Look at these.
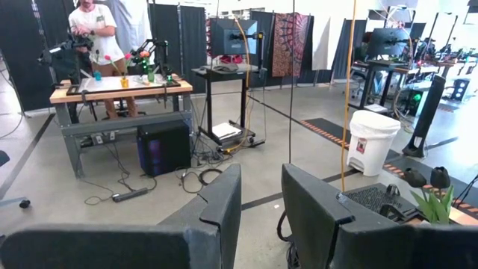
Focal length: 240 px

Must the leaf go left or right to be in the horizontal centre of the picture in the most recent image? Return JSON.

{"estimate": "left"}

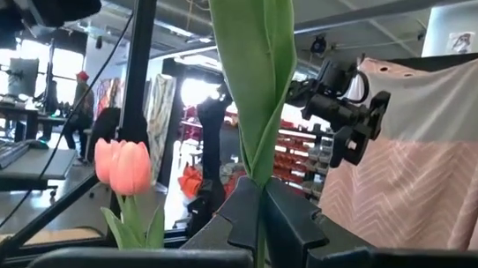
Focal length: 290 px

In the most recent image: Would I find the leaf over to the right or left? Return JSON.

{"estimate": "left"}

